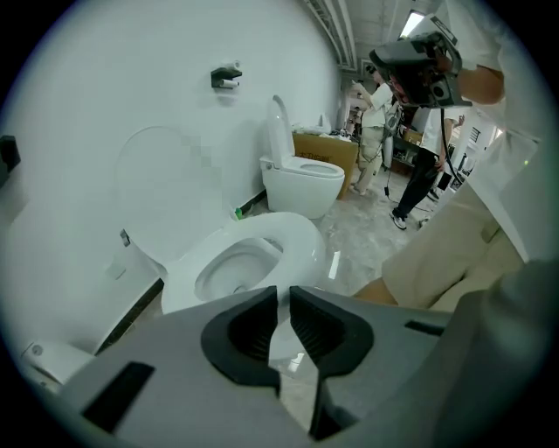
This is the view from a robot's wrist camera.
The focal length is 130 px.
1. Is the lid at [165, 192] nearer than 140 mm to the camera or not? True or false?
False
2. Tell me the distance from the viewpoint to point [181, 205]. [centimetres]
37.4 cm
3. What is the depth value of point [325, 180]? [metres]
0.932 m
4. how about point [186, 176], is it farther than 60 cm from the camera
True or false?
False
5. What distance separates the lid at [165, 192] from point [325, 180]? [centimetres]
93.9 cm
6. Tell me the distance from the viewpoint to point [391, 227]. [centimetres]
118.8 cm
